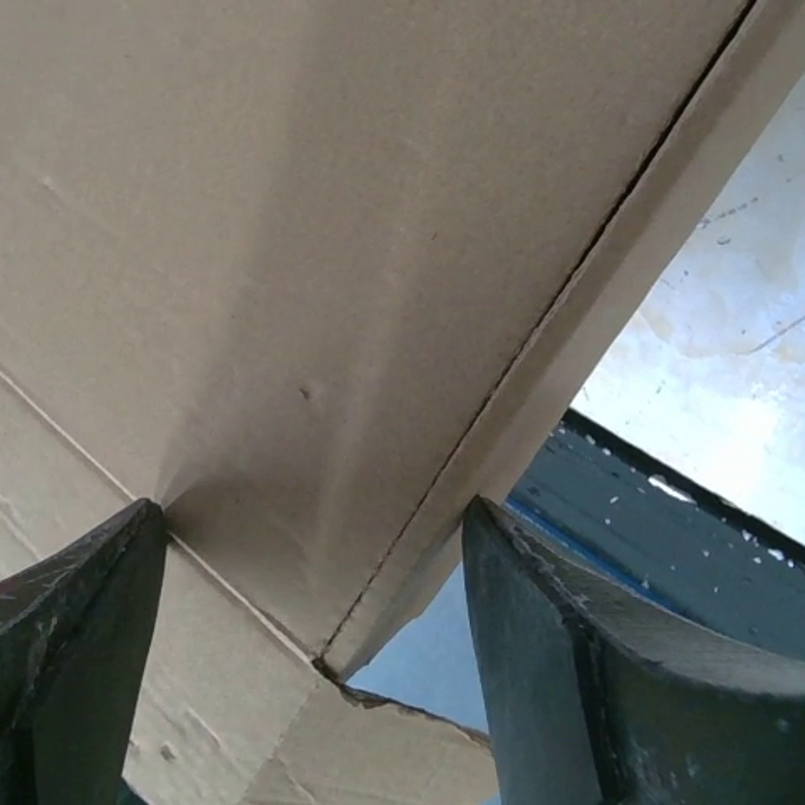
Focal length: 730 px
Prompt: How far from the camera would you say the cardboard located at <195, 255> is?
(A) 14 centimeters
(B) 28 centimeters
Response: (A)

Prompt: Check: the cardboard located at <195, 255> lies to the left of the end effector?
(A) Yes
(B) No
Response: (A)

